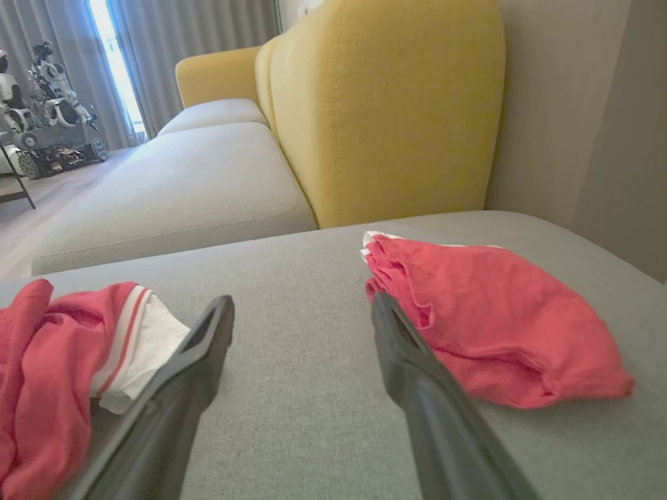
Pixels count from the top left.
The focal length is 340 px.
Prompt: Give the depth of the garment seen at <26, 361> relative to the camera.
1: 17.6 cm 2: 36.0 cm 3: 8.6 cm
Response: 1

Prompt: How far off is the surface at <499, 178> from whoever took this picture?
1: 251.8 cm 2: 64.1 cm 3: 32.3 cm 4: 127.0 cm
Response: 2

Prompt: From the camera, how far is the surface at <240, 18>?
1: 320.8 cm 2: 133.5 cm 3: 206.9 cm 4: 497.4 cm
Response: 1

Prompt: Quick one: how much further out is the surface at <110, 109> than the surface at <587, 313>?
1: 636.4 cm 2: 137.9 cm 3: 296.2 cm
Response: 3

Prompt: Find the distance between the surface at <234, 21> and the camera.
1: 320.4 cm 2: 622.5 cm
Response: 1

